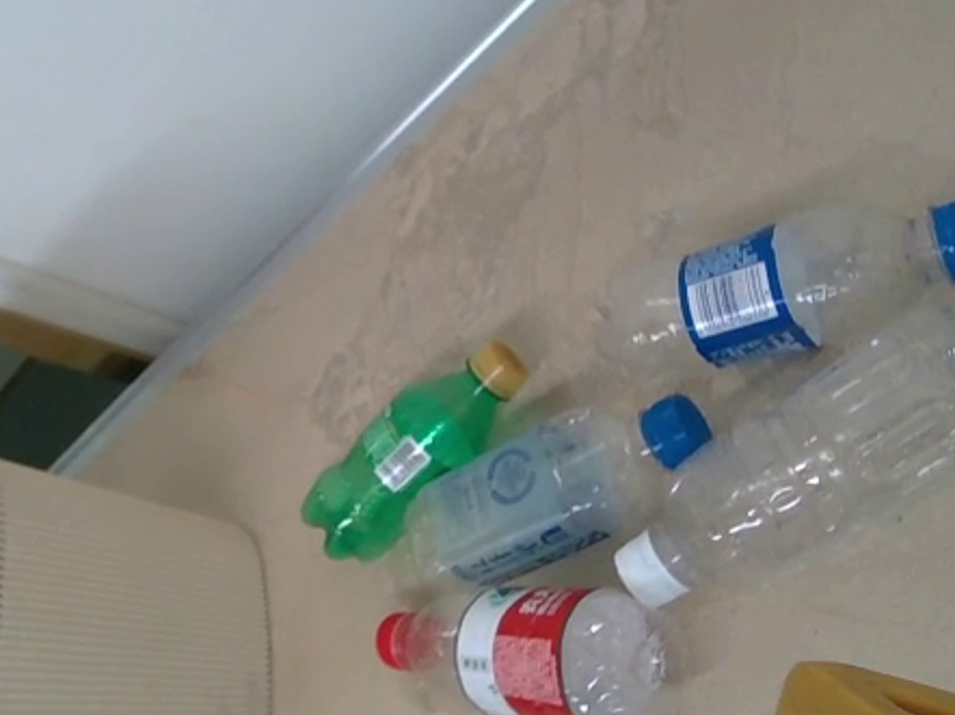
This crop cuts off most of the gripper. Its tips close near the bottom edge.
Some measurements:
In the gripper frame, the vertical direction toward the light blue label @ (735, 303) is down.
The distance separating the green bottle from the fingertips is 37.4 cm.
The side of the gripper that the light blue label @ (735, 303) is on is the right.
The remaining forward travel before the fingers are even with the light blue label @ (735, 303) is 26.7 cm.
